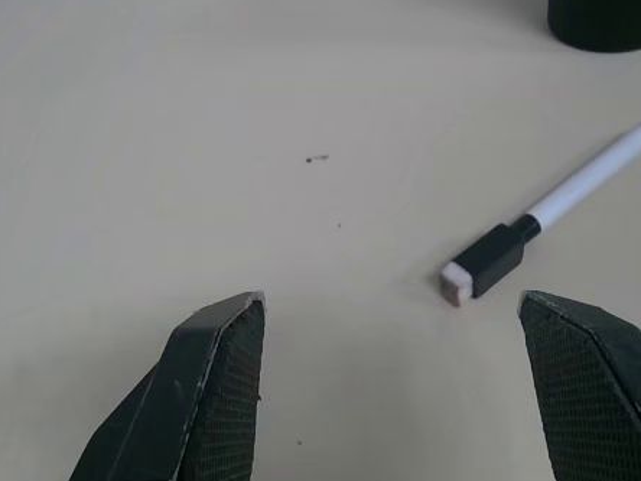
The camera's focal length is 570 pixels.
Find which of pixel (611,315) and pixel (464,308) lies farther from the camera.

Pixel (464,308)

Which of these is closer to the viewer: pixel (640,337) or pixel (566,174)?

Pixel (640,337)

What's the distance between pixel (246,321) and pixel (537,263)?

4.8 inches

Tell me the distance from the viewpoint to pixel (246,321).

3.5 inches

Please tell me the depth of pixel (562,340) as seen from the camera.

3.3 inches

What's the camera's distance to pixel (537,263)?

7.1 inches

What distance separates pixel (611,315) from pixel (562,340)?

0.3 inches

